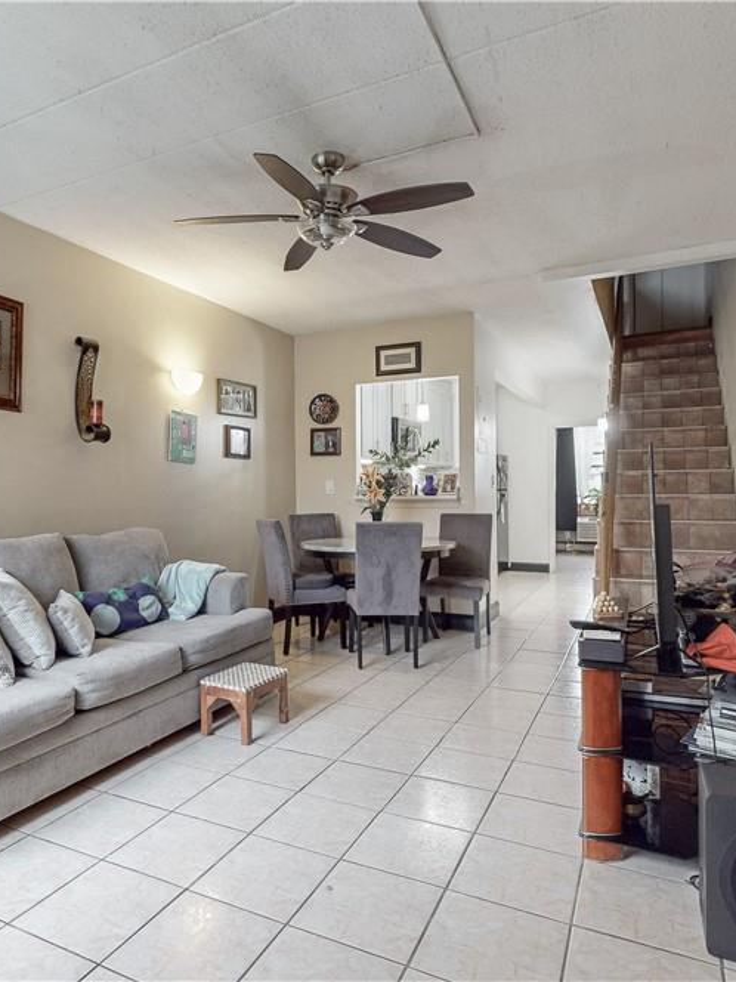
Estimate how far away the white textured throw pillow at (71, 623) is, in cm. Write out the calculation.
Endpoints: (58, 592), (90, 655)
Physical span ≈ 30.9 cm
Span in the image = √((90 − 58)² + (655 − 592)²) = 71 px
Focal length ≈ 650 px
Distance = focal length × physical span / span in the image = 650 × 30.9 / 71 = 282.9 cm
